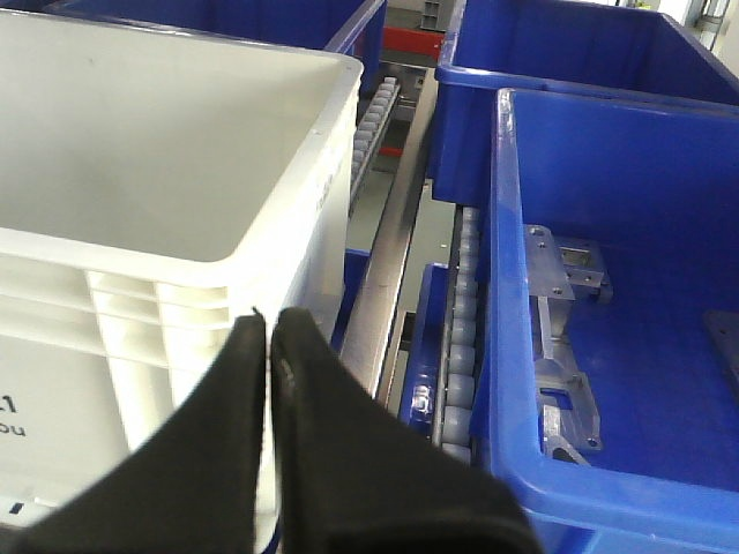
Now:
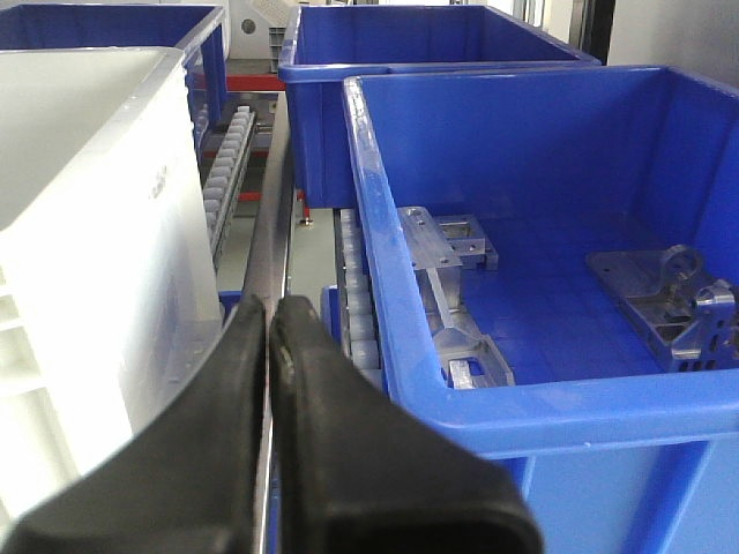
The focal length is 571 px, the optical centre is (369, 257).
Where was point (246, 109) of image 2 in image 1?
[393, 80]
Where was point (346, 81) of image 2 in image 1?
[500, 93]
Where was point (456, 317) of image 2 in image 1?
[557, 346]
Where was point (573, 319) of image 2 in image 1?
[674, 375]
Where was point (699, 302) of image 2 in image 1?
out of view
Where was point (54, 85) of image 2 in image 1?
[247, 78]
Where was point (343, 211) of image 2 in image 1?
[467, 209]
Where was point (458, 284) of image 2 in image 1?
[567, 316]
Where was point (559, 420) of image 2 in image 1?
[633, 511]
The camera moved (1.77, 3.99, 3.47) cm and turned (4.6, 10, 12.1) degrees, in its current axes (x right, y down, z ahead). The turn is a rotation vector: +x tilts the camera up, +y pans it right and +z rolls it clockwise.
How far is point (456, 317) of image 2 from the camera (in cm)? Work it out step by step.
Same point in image 1: (557, 346)
Lens distortion: small
With the camera's turn undone = (557, 346) rotated by (-4.6, -10, -12.1) degrees = (472, 358)
Disparity in y = 358 - 317 = 41 px
Pixels from centre = 358 - 257 = 101 px
Depth = (focal length * move down - pixels from centre * move ahead) / disparity = (571 * 3.99 - 101 * 3.47) / 41 = (2278.29 - 350.47) / 41 = 1927.82 / 41 = 47.0 cm
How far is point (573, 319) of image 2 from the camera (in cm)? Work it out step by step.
Same point in image 1: (674, 375)
Lens distortion: small
With the camera's turn undone = (674, 375) rotated by (-4.6, -10, -12.1) degrees = (581, 360)
Disparity in y = 360 - 319 = 41 px
Pixels from centre = 360 - 257 = 103 px
Depth = (focal length * move down - pixels from centre * move ahead) / disparity = (571 * 3.99 - 103 * 3.47) / 41 = (2278.29 - 357.41) / 41 = 1920.88 / 41 = 46.9 cm
